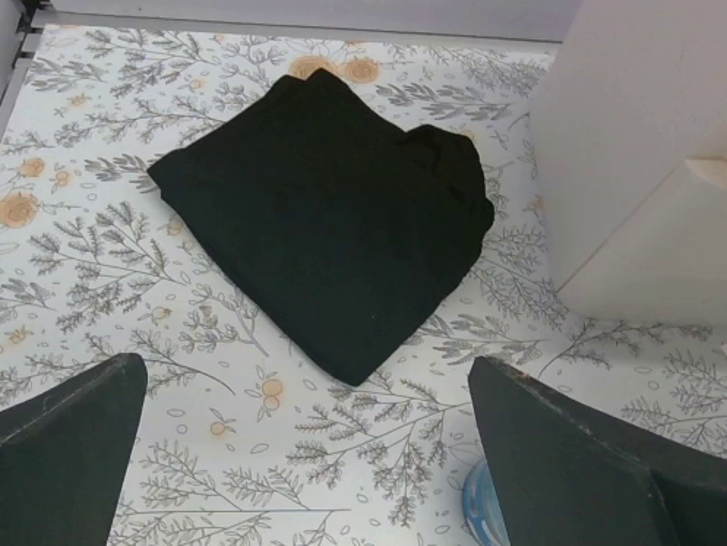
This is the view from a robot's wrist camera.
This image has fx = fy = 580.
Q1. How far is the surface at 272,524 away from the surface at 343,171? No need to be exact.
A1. Roughly 0.24 metres

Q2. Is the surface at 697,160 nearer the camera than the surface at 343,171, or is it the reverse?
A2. The surface at 697,160

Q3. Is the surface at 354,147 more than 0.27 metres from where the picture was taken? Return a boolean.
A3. True

